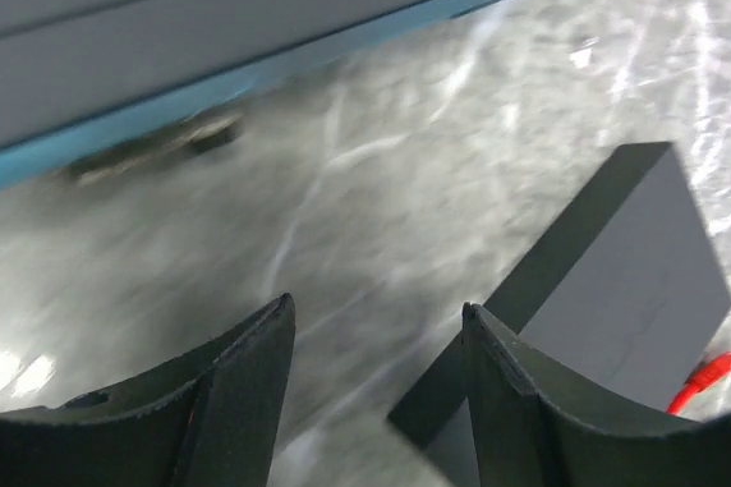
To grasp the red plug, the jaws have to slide right.
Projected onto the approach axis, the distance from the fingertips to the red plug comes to 4.4 centimeters.
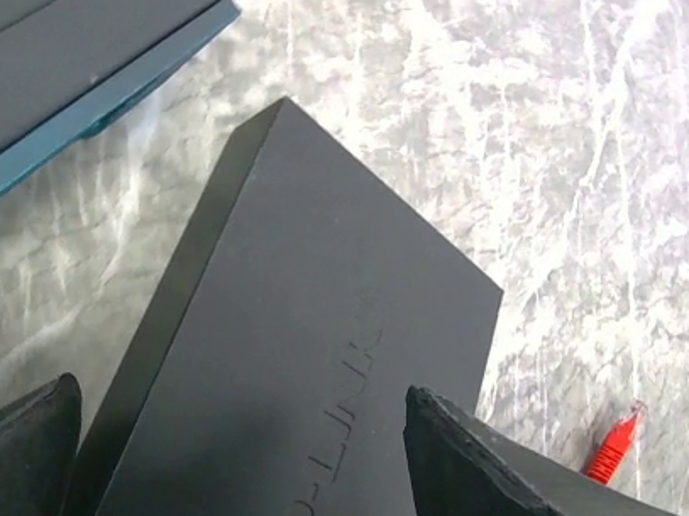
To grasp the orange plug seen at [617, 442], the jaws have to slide right.
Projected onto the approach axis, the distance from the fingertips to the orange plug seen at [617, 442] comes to 5.5 centimeters.
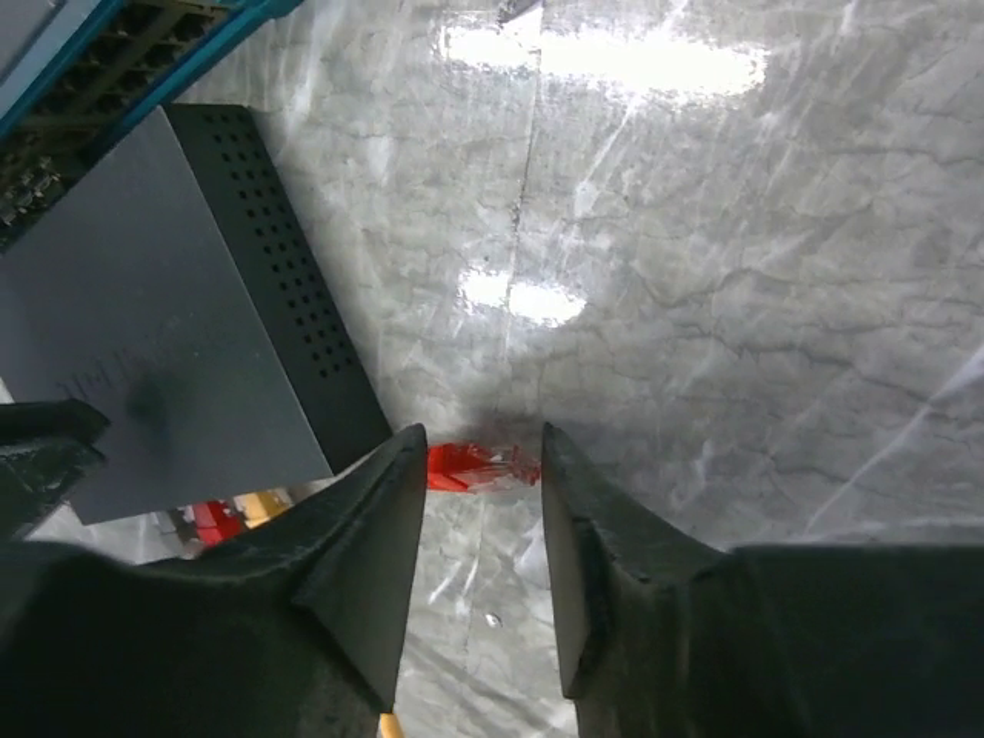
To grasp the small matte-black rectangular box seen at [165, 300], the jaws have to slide left.
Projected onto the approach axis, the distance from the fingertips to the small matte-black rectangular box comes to 3.7 centimeters.
